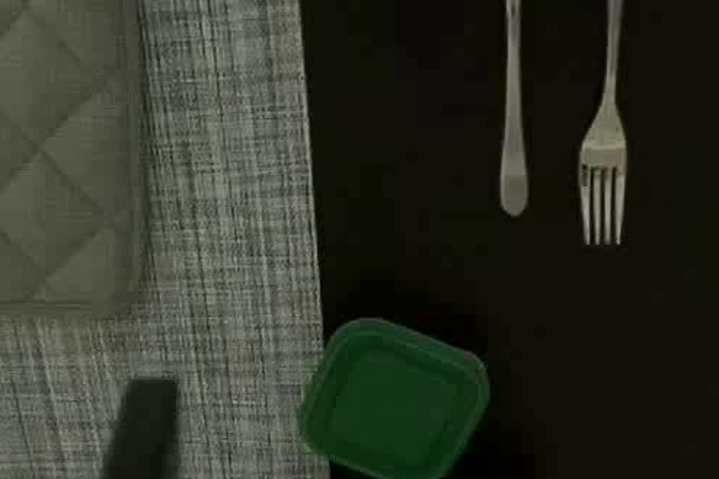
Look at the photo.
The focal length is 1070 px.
### open gripper how much for the green-lidded container at pixel (393, 406)?
approx. 4 inches

